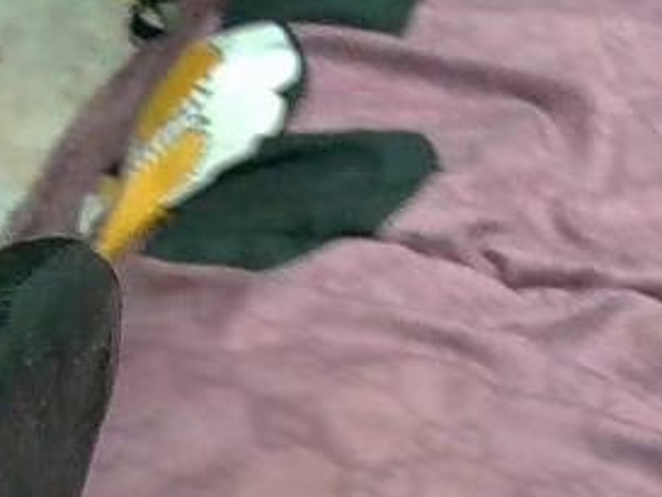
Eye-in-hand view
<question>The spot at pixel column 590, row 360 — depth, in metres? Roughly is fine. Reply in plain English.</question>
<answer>In camera coordinates, the spot at pixel column 590, row 360 has a depth of 0.25 meters.</answer>
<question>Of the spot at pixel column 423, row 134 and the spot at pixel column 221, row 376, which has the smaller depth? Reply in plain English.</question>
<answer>From the camera's viewpoint, the closer of the spot at pixel column 423, row 134 and the spot at pixel column 221, row 376 is the spot at pixel column 221, row 376.</answer>
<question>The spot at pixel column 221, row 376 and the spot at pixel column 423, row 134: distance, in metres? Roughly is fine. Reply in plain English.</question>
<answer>The Euclidean distance from the spot at pixel column 221, row 376 to the spot at pixel column 423, row 134 measures 0.15 meters.</answer>
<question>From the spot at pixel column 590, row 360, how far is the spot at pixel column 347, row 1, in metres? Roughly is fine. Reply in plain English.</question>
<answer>The real-world distance between the spot at pixel column 590, row 360 and the spot at pixel column 347, row 1 is approximately 0.22 meters.</answer>
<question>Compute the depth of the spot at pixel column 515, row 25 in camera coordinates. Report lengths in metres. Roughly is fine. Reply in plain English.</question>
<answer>The spot at pixel column 515, row 25 lies at roughly 0.40 meters from the camera.</answer>
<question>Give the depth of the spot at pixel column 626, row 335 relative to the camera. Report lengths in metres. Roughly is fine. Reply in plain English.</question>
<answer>The distance from the camera to the spot at pixel column 626, row 335 is 0.26 meters.</answer>
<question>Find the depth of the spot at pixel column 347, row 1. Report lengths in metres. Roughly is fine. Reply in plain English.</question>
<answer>Along the camera's viewing axis, the spot at pixel column 347, row 1 is 0.41 meters out.</answer>
